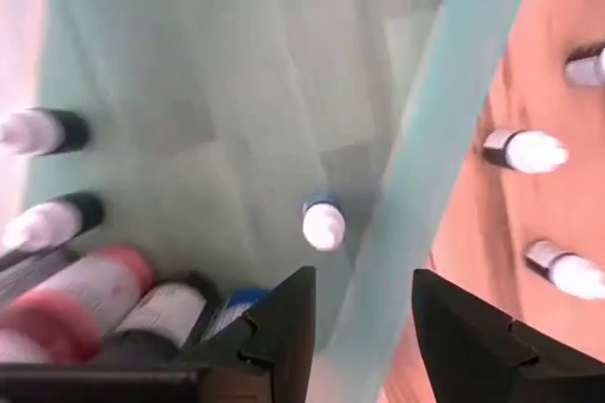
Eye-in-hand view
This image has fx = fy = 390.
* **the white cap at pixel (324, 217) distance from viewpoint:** 16 centimetres
